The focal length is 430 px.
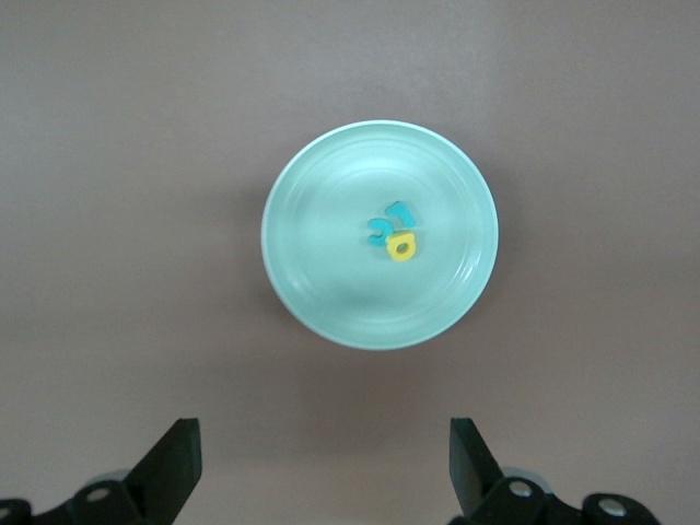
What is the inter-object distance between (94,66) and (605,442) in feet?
1.966

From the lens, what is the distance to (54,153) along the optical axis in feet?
1.193

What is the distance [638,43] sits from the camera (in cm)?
33.0

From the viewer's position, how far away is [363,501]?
0.471 m

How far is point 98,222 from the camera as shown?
381 mm

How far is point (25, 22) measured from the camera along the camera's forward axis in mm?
334

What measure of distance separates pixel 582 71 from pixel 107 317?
0.476 metres

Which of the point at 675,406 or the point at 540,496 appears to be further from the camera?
the point at 675,406

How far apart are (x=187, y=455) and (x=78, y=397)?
0.386 m

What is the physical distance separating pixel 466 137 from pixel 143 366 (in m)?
0.377

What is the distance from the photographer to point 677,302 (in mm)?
394

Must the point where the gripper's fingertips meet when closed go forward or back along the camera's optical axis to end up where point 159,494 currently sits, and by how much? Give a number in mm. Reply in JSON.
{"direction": "back", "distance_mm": 46}

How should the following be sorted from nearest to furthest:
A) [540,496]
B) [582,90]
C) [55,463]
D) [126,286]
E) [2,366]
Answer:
[540,496]
[582,90]
[126,286]
[2,366]
[55,463]

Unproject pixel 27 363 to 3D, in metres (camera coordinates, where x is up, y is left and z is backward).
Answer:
(-0.098, 0.330, -0.426)

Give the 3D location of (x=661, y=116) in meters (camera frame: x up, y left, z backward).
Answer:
(0.124, -0.253, -0.346)

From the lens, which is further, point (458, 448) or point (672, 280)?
point (672, 280)

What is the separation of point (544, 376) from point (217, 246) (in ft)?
1.119

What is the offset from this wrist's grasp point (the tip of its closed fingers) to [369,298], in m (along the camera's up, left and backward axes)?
(0.034, -0.025, -0.227)

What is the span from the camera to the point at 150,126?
0.356 meters

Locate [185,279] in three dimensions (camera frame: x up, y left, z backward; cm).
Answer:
(-1.1, 15.7, -39.6)

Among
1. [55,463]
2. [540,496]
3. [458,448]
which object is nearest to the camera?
[540,496]

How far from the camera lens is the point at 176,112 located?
352 mm

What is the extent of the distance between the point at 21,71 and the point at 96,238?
0.145 m

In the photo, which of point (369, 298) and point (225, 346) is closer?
point (369, 298)

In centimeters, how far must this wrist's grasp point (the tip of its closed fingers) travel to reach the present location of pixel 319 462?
32.8

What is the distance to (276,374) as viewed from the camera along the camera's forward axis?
42.5 centimetres

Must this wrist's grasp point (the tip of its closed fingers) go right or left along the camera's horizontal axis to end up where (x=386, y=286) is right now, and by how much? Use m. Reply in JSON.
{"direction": "right", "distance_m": 0.041}
